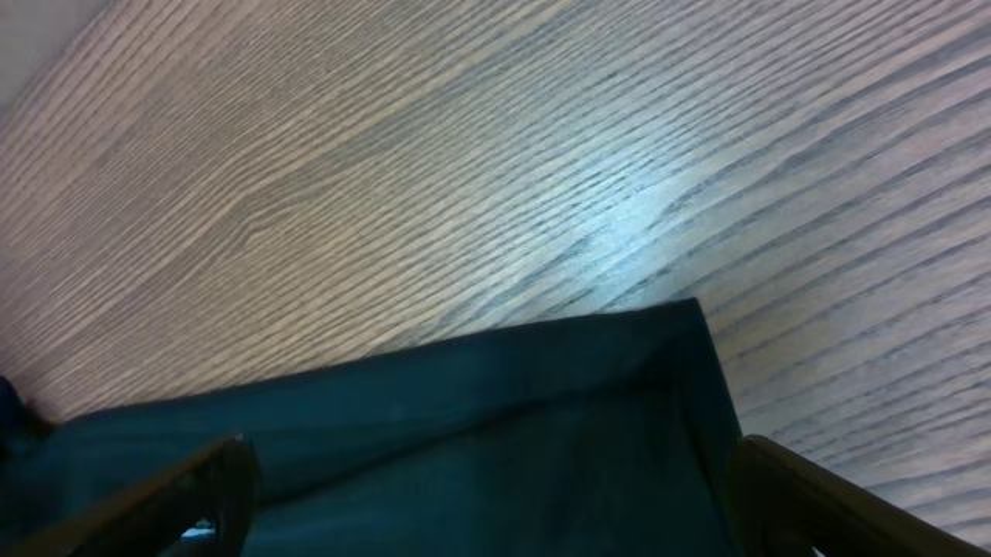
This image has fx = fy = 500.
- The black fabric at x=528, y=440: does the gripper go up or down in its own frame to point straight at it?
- Down.
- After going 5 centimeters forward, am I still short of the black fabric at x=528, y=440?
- Yep.
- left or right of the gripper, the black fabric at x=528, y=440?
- Right.
